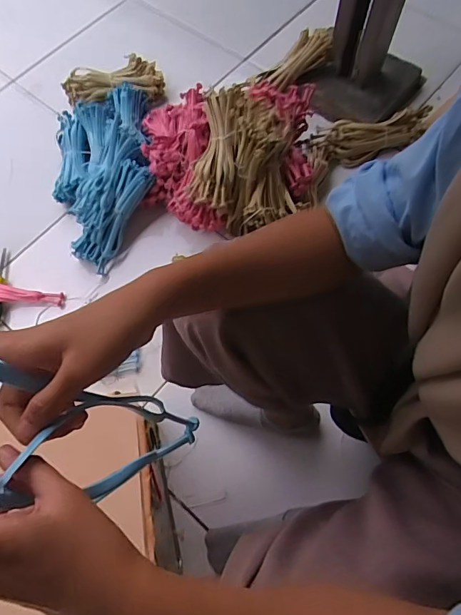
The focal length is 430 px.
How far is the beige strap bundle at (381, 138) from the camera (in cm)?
88.1
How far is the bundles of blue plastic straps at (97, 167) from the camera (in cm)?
86.8
